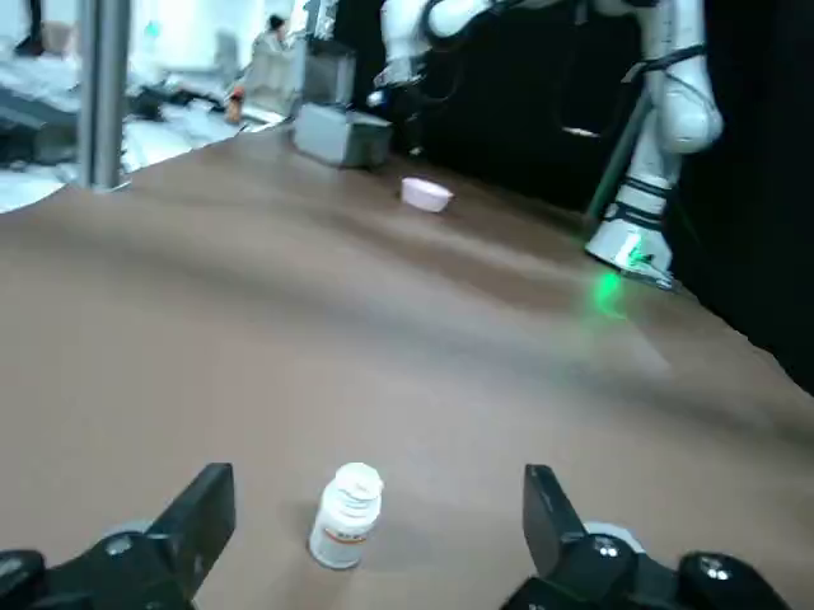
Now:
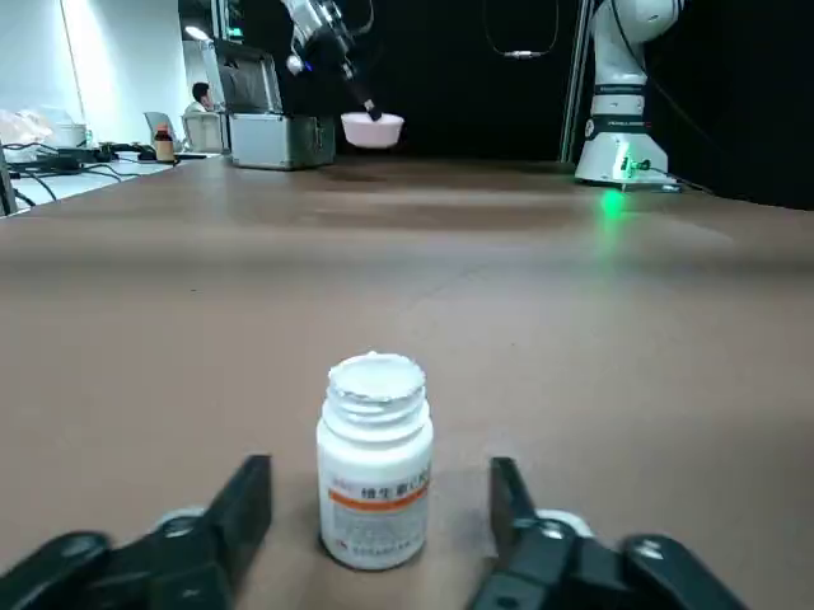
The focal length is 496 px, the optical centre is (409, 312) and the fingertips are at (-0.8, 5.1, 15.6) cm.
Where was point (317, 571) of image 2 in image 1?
[302, 564]
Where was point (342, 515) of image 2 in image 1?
[324, 539]
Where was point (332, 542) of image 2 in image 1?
[314, 548]
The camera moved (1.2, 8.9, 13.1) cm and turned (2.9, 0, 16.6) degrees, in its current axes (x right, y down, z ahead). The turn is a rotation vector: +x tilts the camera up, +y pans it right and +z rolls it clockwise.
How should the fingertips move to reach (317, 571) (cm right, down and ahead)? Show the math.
In image 1: (302, 564)
Lens distortion: small
With the camera's turn undone = (302, 564) rotated by (-2.9, 0, -16.6) degrees = (381, 617)
Parallax in x = 381 - 317 = 64 px
Pixels from centre = 381 - 409 = -28 px
Depth = (focal length * move right - pixels from centre * move ahead) / parallax = (496 * 1.2 - (-28) * 13.1) / 64 = (595.2 - (-366.8)) / 64 = 962 / 64 = 15.0 cm
Right of the camera = (x - centre x) * depth / focal length = (317 - 409) * 15.0 / 496 = -2.8 cm
Down from the camera = (y - centre y) * depth / focal length = (571 - 312) * 15.0 / 496 = 7.8 cm
Offset = (right, down, depth) - fingertips = (-2.8, 7.8, 15.0) - (-0.8, 5.1, 15.6) = (-2.0, 2.7, -0.6) cm
Would the fingertips close on that exact spot? no
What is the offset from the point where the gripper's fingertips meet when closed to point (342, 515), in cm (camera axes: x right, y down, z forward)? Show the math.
In image 1: (324, 539)
Lens distortion: too large to triangulate
Depth by eye ≈ 13.7 cm
Right of the camera = (x - centre x) * depth / focal length = (342 - 409) * 13.7 / 496 = -1.9 cm
Down from the camera = (y - centre y) * depth / focal length = (515 - 312) * 13.7 / 496 = 5.6 cm
Offset = (right, down, depth) - fingertips = (-1.9, 5.6, 13.7) - (-0.8, 5.1, 15.6) = (-1.1, 0.5, -1.9) cm
Would the fingertips close on that exact spot? yes
